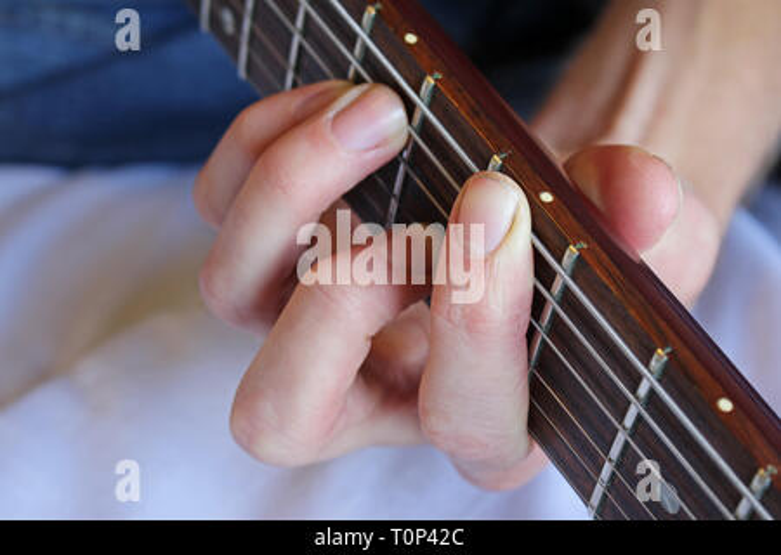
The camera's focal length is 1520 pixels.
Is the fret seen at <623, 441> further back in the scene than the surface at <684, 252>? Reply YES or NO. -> NO
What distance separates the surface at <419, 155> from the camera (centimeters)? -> Around 37.6 centimeters
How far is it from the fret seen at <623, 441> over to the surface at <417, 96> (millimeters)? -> Around 96 millimeters
